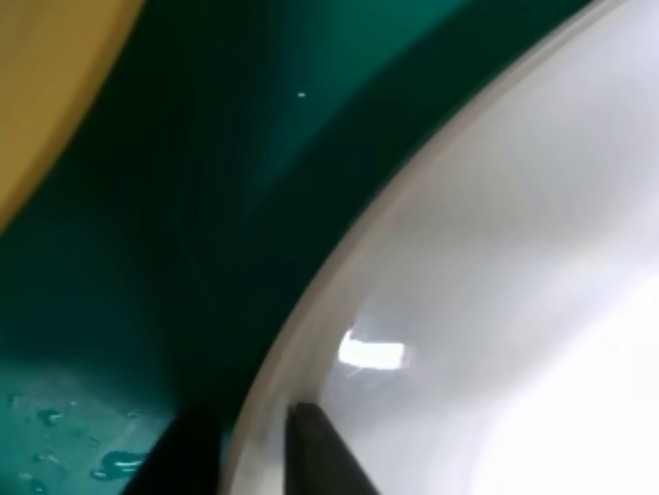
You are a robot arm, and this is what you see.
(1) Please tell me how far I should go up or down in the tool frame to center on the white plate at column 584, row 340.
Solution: Up: 10 millimetres.
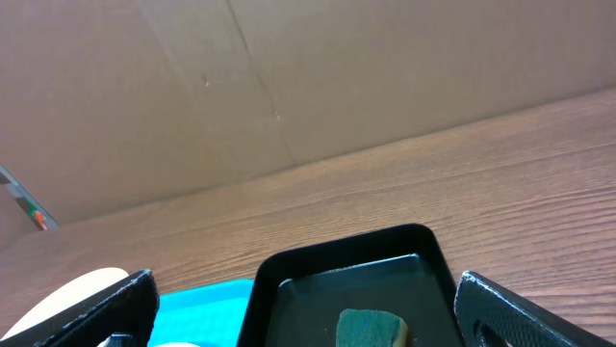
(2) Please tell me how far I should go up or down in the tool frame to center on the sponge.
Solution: Down: 146 millimetres.
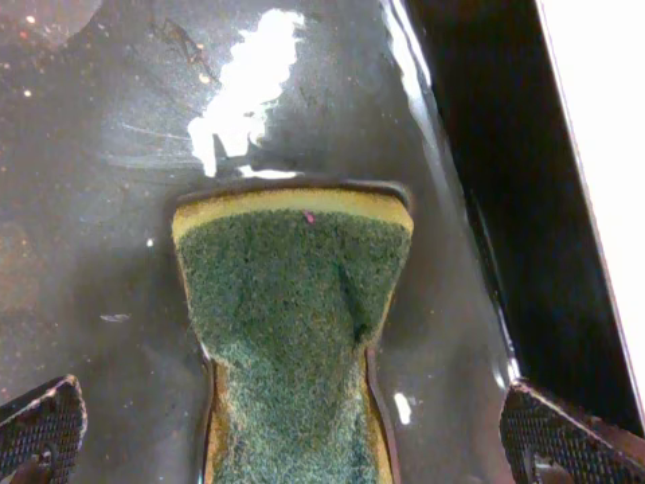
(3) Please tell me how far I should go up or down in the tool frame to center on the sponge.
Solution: Up: 27 millimetres.
